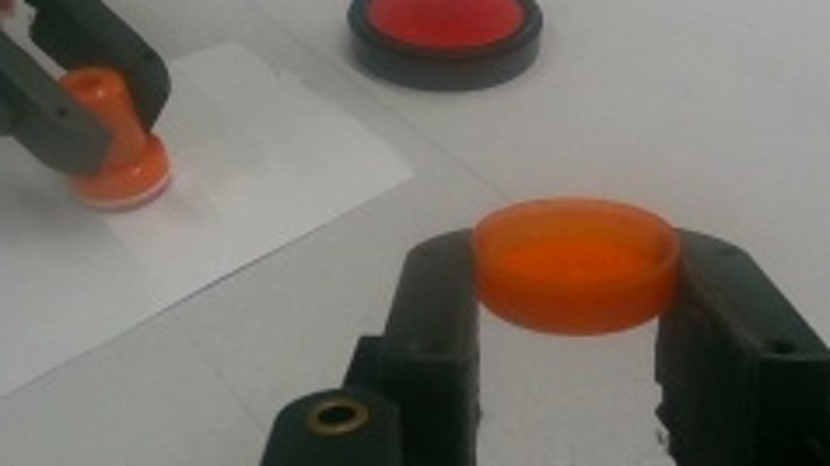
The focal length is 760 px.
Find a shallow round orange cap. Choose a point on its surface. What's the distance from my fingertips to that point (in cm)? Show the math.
Where the fingertips would meet: pixel (563, 295), depth ≈ 11.2 cm
Shallow round orange cap: pixel (590, 296), depth ≈ 9.1 cm
Forward = object depth - fingertip depth = 9.1 - 11.2 = -2.1 cm
Right of the fingertips ≈ 0.2 cm
Down from the fingertips ≈ -0.1 cm
Distance = sqrt(forward^2 + right^2 + down^2) = sqrt((-2.1)^2 + 0.2^2 + (-0.1)^2) = 2.1 cm
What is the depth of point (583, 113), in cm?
25.0
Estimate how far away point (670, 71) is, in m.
0.27
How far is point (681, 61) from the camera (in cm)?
27.8
